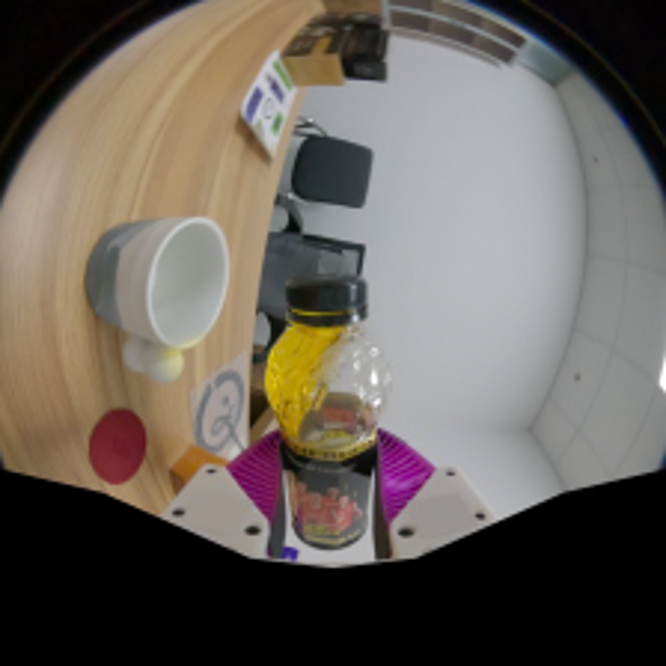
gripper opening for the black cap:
1.8 centimetres.
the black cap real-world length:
3.2 centimetres.
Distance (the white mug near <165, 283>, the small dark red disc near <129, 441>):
16.9 centimetres.
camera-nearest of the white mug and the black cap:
The black cap.
